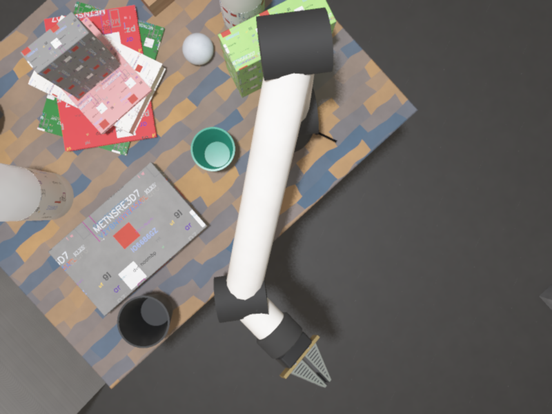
The range from the camera to the box near x=128, y=238 is 1020 millimetres.
Along the camera's viewing axis, point x=392, y=302 is 1942 millimetres out.
The image puts the cup near x=212, y=149 at a depth of 1071 millimetres.
Relative to the camera, point x=188, y=225 sits at a depth of 1022 millimetres.
The ball near x=197, y=48 is at a depth of 1021 millimetres.
Seen from the camera, of point x=72, y=18 and point x=328, y=365 the further one is point x=328, y=365.
In camera coordinates, point x=345, y=219 has a depth of 1942 millimetres.
